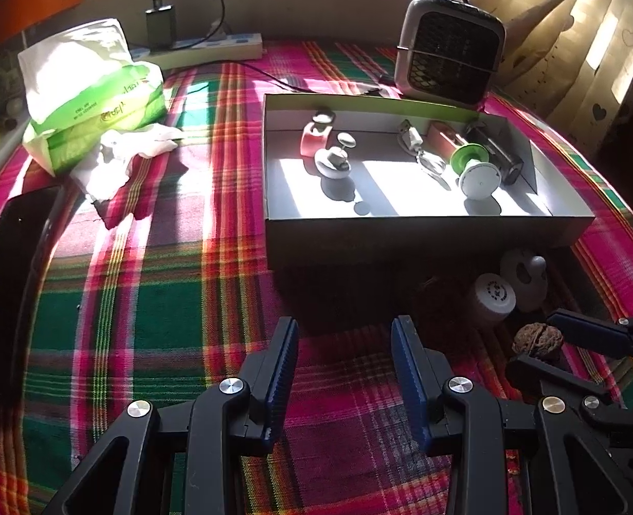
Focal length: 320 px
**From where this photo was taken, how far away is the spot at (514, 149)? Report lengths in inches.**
10.1

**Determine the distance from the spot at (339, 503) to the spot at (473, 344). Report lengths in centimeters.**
10.3

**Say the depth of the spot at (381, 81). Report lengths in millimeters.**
358

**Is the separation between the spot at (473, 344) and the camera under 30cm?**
yes

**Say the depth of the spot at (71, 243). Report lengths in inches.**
6.5

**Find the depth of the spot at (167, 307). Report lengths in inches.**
5.9

